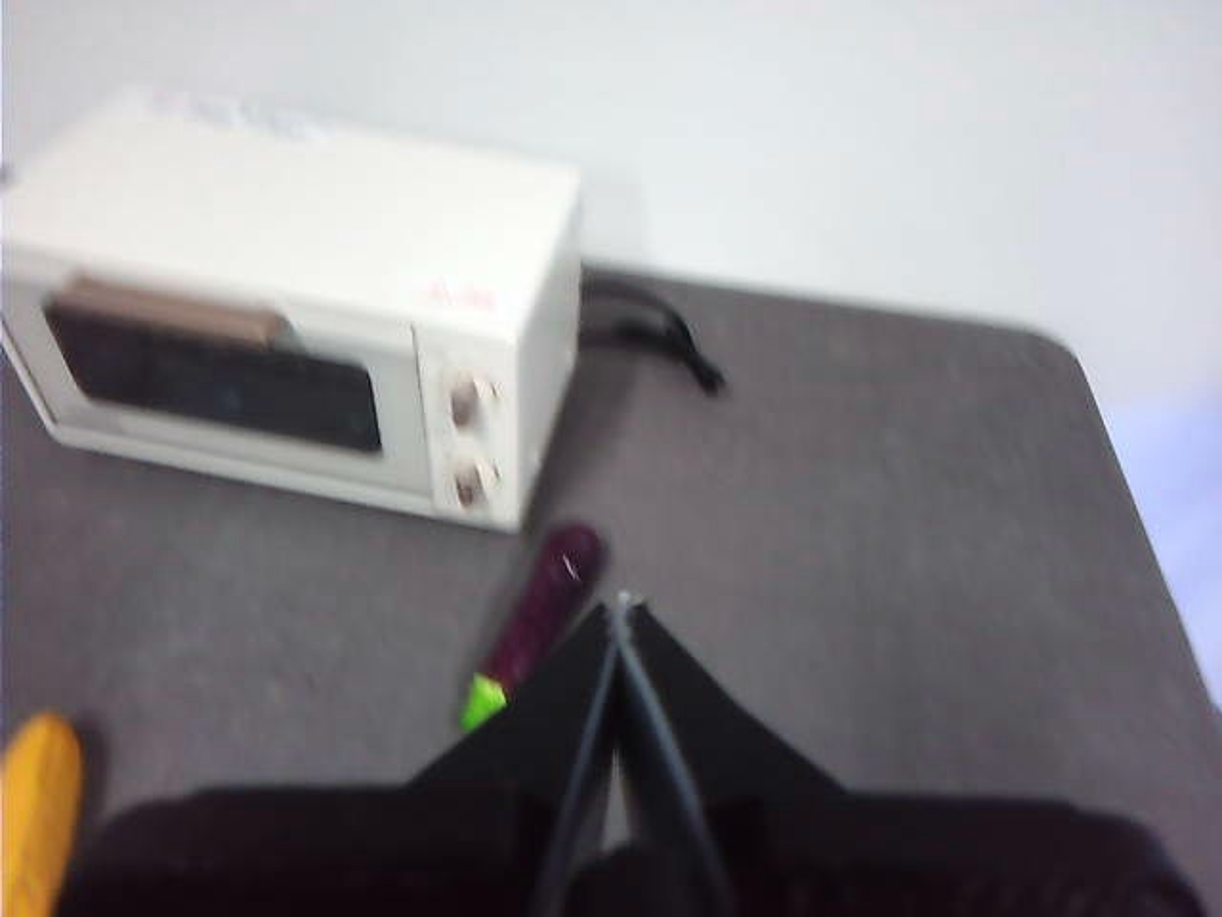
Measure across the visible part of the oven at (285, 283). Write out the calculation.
Actual size ≈ 27.1 cm
Edges: (248, 481), (315, 124)
Size in pixels = sqrt((315 - 248)^2 + (481 - 124)^2) = 363 px
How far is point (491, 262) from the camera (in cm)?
55.7
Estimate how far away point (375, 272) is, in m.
0.536
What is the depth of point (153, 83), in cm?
83.7
